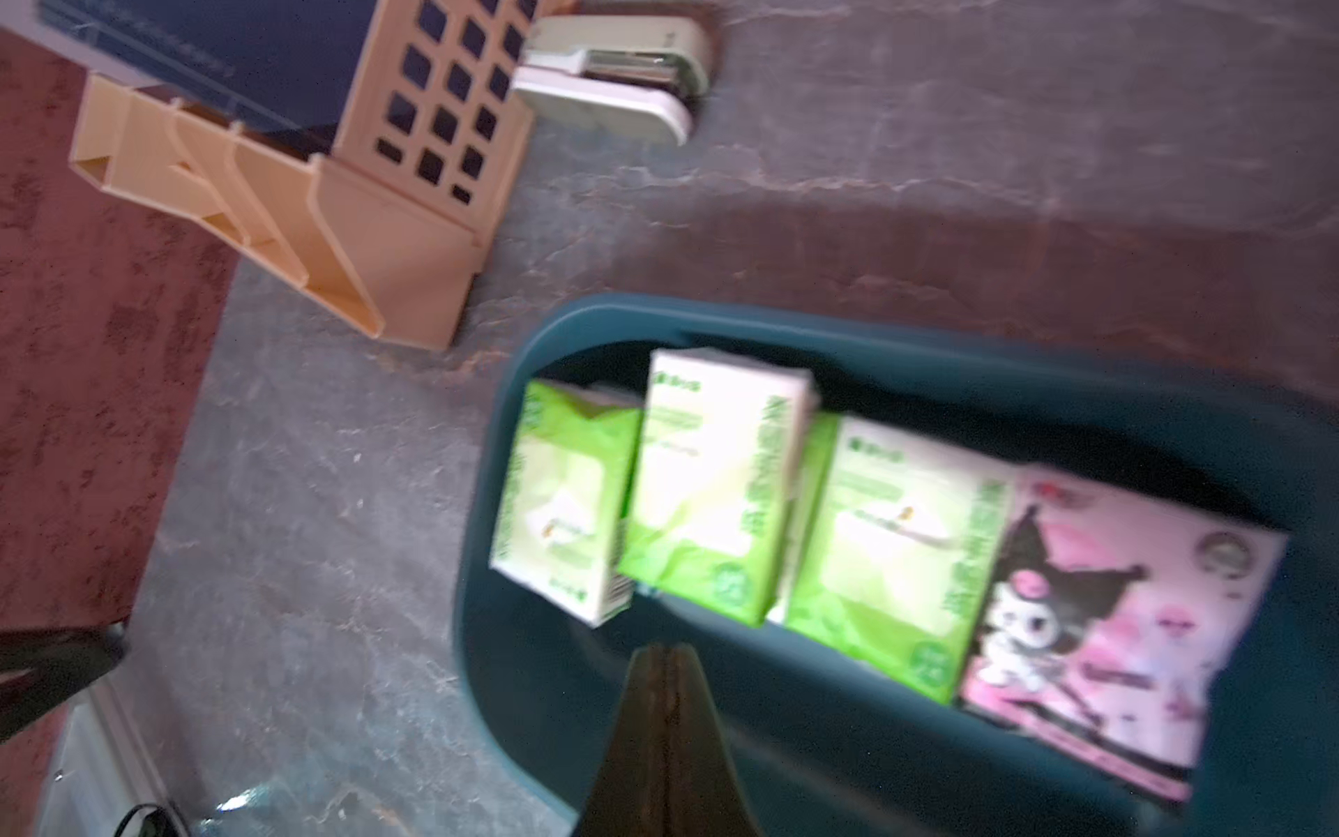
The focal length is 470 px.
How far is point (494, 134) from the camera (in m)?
0.258
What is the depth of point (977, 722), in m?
0.160
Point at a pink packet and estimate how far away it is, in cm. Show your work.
Pixel: (1132, 579)
Edges: (1082, 759), (1155, 499)
Size in pixels = √((1155 − 1082)² + (759 − 499)²) = 270 px
Real size ≈ 6.8 cm
Depth = focal length × real size / size in pixels = 470 × 6.8 / 270 = 11.8 cm
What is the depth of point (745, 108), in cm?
21.9
